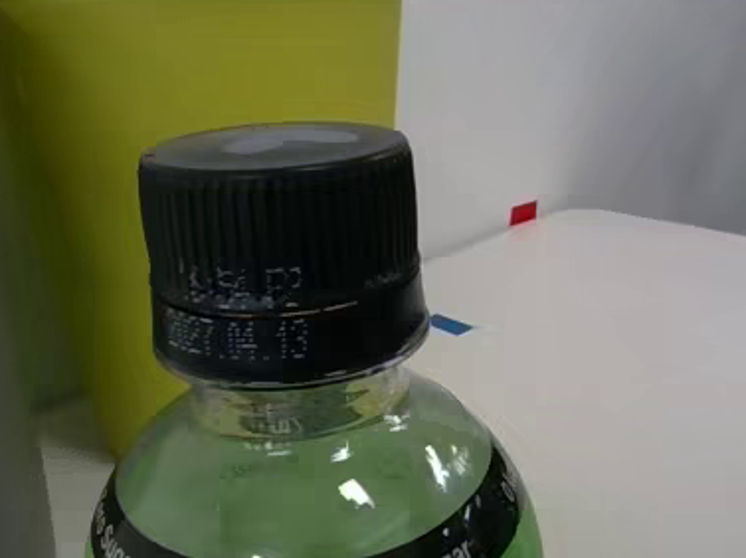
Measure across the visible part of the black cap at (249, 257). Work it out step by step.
Actual size ≈ 2.9 cm
Endpoints: (150, 267), (416, 242)
Apparent size = sqrt((416 - 150)^2 + (267 - 242)^2) = 267 px
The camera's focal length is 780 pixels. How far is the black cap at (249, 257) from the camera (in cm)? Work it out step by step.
Depth = focal length * actual size / apparent size = 780 * 2.9 / 267 = 8.5 cm
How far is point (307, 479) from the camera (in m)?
0.087
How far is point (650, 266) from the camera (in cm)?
64.3
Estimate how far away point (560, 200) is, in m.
0.784
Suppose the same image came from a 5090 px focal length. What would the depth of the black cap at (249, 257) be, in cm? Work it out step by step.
Depth = focal length * actual size / apparent size = 5090 * 2.9 / 267 = 55.3 cm
